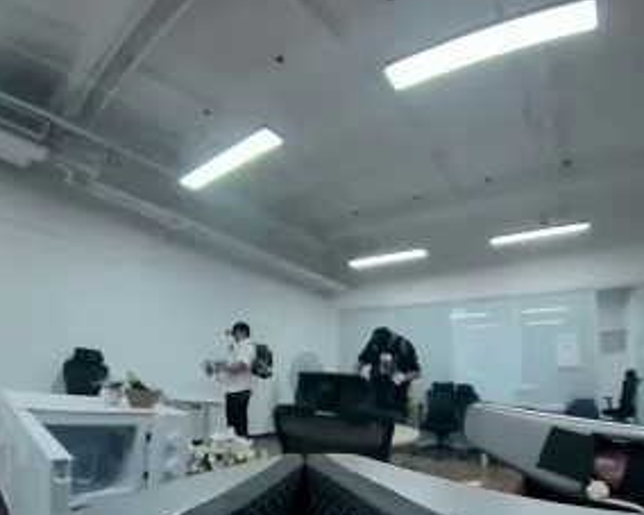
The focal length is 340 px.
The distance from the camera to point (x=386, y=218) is 5.56m.
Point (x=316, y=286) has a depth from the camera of 6.54m.
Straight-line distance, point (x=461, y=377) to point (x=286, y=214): 3.83m.
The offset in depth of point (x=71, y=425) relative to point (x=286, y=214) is -5.07m.
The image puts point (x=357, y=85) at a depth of 3.12m.
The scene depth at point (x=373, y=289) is 6.38m.
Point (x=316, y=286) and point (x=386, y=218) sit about 1.93m from each other.
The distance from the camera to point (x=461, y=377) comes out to 4.92m.
